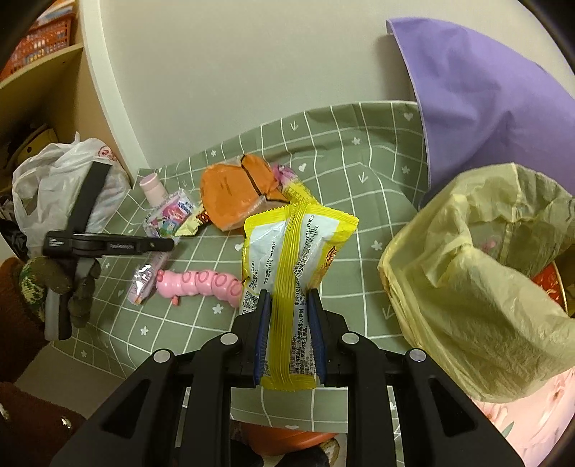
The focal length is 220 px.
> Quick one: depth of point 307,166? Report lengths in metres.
0.341 metres.
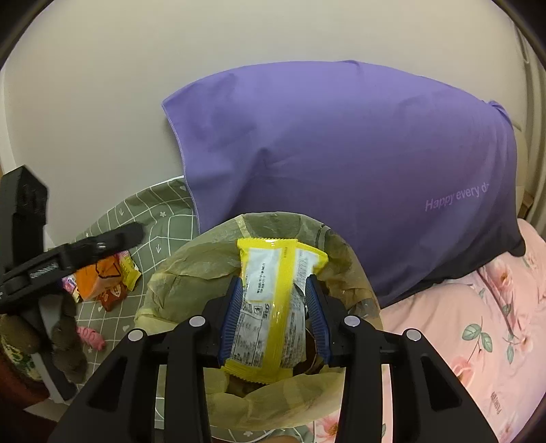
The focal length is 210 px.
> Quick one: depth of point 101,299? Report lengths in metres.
0.294 metres.
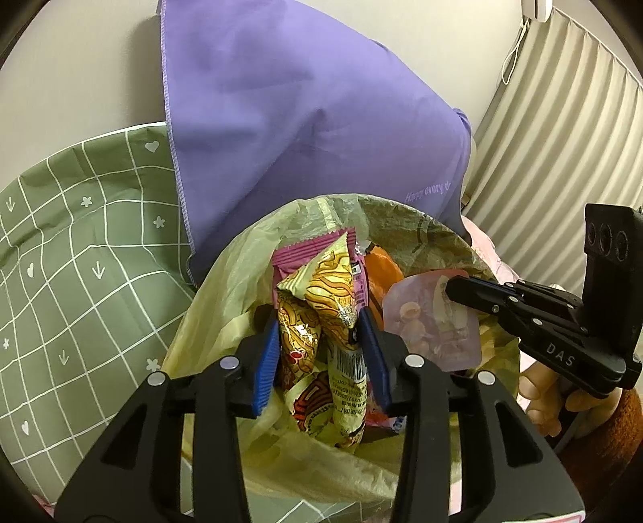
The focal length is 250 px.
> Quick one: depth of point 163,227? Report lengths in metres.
0.239 metres.
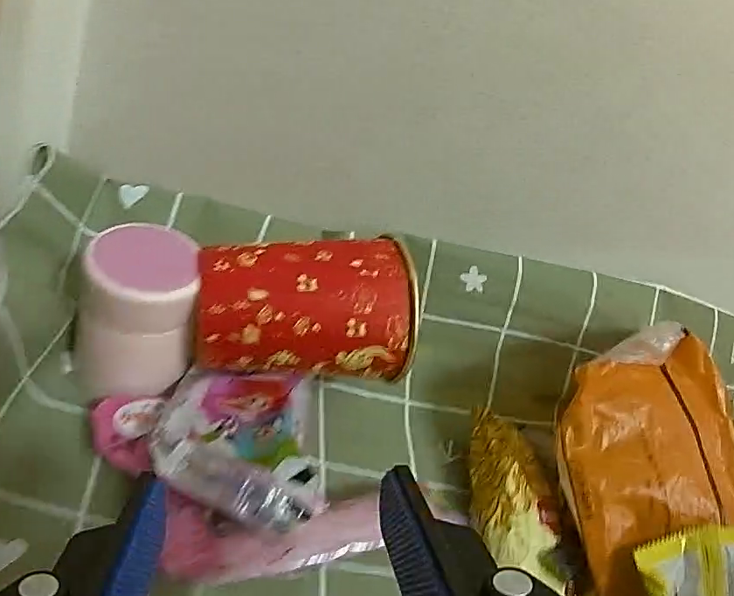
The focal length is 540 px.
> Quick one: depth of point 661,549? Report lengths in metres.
0.195 metres.
